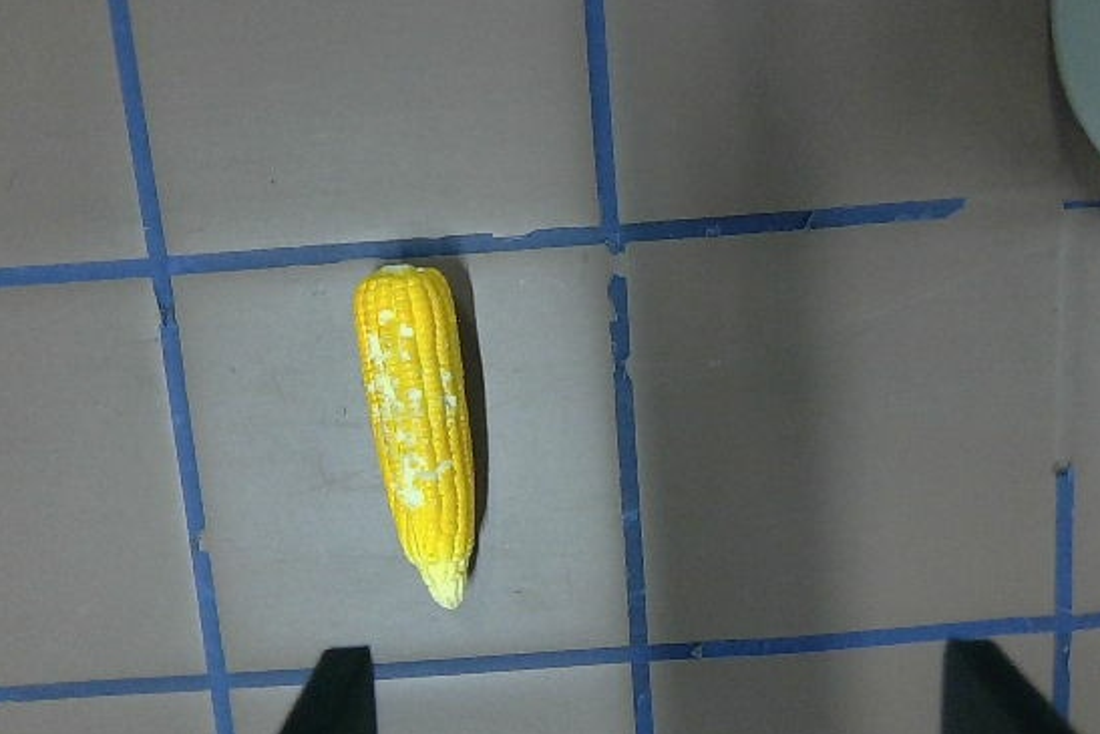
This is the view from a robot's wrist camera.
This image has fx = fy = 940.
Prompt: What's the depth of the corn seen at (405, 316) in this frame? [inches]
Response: ~17.5 in

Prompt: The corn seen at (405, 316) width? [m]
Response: ~0.046 m

